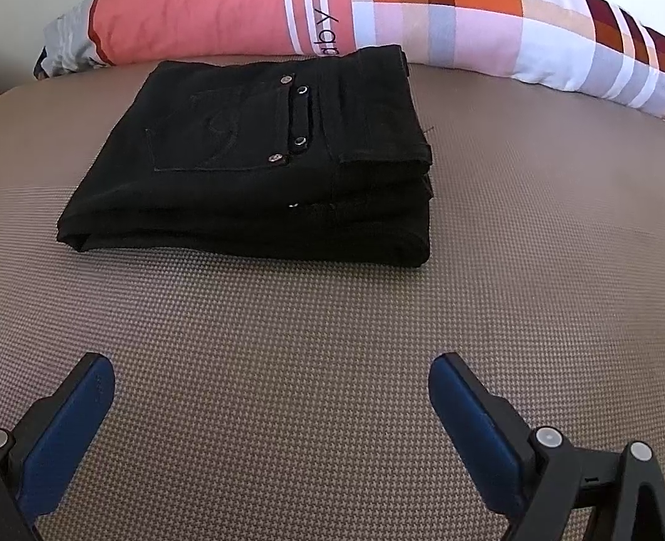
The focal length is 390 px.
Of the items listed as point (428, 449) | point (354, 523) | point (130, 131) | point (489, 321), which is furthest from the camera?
point (130, 131)

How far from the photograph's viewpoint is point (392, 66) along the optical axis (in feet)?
0.892

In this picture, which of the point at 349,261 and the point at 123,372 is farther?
the point at 349,261

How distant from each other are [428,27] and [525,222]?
0.247m

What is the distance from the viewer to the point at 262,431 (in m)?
0.176

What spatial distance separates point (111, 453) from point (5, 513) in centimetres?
14.6

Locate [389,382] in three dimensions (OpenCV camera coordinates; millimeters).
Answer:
(31, 57, 193)

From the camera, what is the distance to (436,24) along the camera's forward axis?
1.146ft

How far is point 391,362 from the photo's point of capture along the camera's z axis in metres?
0.200

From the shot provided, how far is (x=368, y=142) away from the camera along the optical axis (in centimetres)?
23.5

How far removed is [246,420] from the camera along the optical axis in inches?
7.02

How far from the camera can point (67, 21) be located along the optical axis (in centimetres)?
40.2

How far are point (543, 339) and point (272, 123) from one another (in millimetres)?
239

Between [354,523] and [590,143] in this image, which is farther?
[590,143]

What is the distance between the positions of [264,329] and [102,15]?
0.502 m

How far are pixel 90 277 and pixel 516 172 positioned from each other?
1.122 feet

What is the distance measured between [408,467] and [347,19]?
0.414m

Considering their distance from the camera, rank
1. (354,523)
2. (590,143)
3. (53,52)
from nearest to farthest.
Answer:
(354,523)
(590,143)
(53,52)

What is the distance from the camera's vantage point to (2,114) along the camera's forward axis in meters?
0.391

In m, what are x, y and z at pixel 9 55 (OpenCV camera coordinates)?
(-0.623, -0.426, 0.473)

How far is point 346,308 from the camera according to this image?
0.219 meters

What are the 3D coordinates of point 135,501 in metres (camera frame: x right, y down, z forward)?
(-0.090, 0.116, 0.147)

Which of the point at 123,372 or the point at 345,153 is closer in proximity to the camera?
the point at 123,372
